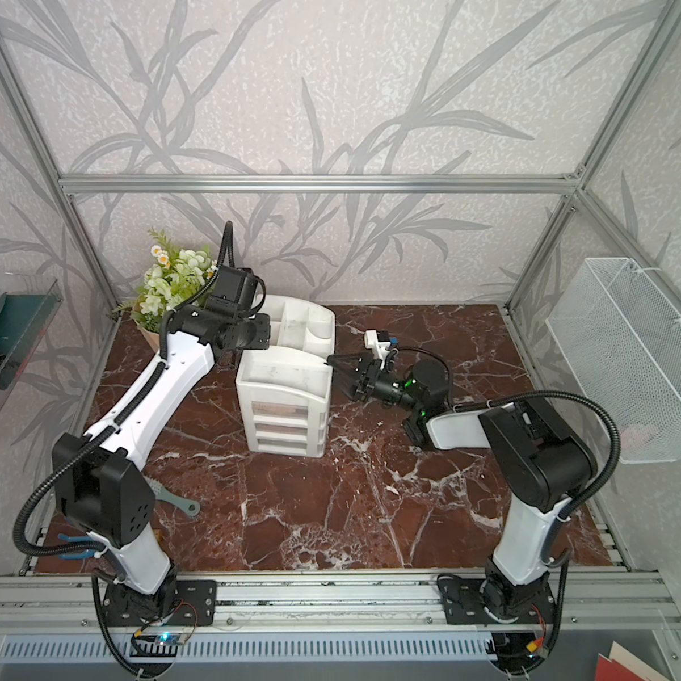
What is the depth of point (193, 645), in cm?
71.6
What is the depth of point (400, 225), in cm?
107.8
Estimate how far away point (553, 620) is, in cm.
73.1
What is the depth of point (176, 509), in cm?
86.1
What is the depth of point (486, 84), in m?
0.829
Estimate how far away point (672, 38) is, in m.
0.733
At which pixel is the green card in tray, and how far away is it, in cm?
(17, 320), 77.7 cm
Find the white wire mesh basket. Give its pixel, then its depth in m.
(668, 381), 0.618 m
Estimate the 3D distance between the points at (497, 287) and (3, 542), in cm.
134.5
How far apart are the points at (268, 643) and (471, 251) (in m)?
1.024
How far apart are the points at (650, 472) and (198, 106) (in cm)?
114.4
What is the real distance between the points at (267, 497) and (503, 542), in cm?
44.6
